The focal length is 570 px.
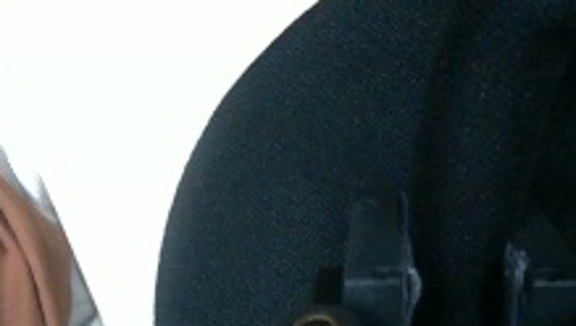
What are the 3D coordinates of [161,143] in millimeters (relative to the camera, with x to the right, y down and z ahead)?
(-78, -12, 386)

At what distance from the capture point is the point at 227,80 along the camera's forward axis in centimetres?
38.2

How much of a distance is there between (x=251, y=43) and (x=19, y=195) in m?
0.19

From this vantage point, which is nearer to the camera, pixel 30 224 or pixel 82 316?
pixel 30 224

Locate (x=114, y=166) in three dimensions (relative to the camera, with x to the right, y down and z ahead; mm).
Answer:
(-108, 3, 388)

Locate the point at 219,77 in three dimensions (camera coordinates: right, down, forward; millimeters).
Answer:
(-41, -54, 382)

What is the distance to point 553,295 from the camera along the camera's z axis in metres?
0.07

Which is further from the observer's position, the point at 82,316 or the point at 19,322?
the point at 82,316

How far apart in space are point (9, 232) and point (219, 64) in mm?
181

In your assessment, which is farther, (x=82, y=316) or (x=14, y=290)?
(x=82, y=316)

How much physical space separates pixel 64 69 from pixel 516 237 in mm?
357

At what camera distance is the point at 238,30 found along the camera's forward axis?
380 millimetres

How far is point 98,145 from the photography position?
38.9cm

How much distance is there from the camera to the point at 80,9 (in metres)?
0.39

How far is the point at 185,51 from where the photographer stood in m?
0.38

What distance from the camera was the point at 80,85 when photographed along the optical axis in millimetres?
389

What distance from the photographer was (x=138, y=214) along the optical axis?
1.272ft

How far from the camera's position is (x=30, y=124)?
392 millimetres

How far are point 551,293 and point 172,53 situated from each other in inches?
13.43

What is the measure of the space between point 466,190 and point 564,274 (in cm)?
2.1

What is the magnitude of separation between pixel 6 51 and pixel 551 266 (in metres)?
0.39
